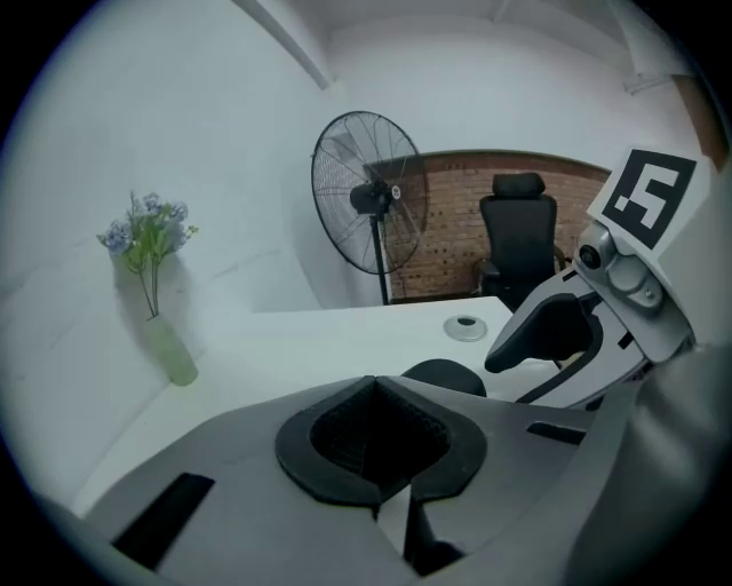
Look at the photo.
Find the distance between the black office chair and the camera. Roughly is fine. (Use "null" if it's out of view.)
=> The black office chair is at a depth of 836 mm.
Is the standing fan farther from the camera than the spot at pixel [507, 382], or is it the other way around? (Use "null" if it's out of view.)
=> Comparing the spot at pixel [507, 382] and the standing fan, the more distant object is the standing fan.
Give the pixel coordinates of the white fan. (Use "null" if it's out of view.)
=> null
